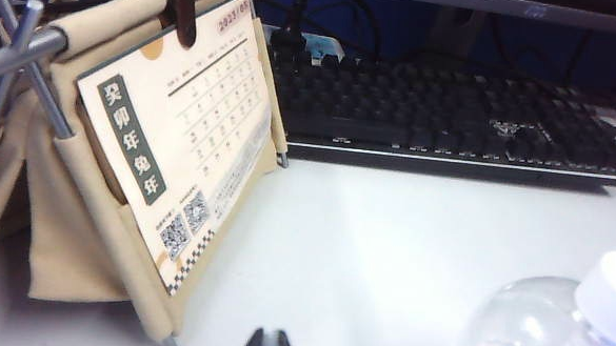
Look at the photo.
Is the black keyboard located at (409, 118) rightward of where the gripper currently is? Answer in JSON.
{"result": true}
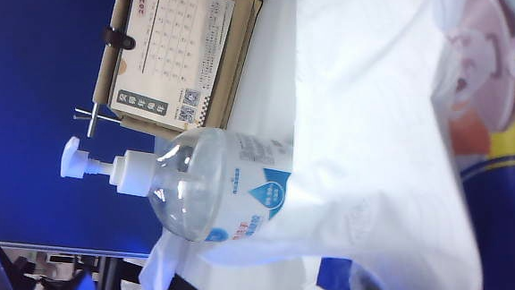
Is the sanitizer bottle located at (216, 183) rightward of where the gripper currently is? Answer in JSON.
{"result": false}
